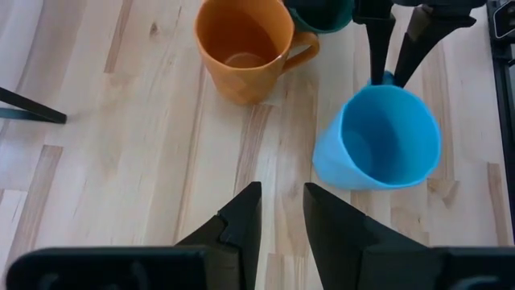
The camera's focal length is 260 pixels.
- Scanning the photo bottom row first and moving up, which gets encountered earlier, the orange mug @ [247, 36] or the light blue mug @ [378, 147]?
- the light blue mug
- To come at the green cup from its side facing the gripper, should you approach it from its right or left, in the camera's view?
- left
